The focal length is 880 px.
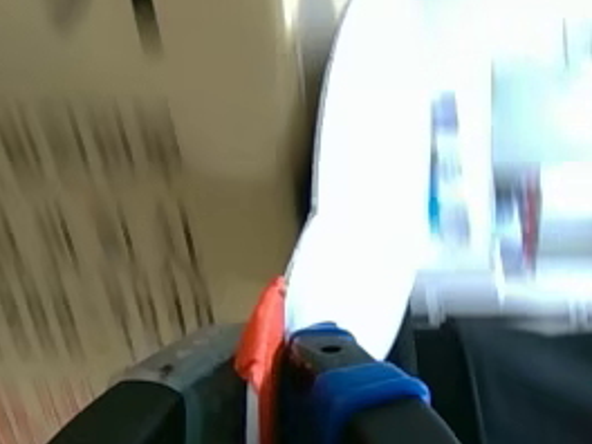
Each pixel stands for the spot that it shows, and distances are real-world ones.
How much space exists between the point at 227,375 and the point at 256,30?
0.049 meters

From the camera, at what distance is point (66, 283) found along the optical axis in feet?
0.492

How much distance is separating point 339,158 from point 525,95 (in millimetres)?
2466

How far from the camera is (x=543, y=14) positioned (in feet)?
8.001

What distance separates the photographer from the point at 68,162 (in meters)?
0.138

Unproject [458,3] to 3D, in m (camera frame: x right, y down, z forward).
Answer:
(0.454, -0.601, 2.498)

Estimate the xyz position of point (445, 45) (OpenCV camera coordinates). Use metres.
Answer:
(0.417, -0.484, 2.495)

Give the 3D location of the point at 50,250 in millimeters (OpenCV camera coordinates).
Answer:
(-40, 5, 147)

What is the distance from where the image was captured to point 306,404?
0.315 ft

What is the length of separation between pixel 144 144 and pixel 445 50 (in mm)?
2445

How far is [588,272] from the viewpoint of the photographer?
2.582m

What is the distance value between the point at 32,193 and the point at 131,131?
2.1cm

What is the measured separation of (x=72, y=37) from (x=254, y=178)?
3.2 cm

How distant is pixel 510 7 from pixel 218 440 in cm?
251.2

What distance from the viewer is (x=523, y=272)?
2.571 meters

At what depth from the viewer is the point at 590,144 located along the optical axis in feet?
8.420

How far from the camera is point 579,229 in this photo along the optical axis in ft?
8.503

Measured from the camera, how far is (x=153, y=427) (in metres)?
0.085
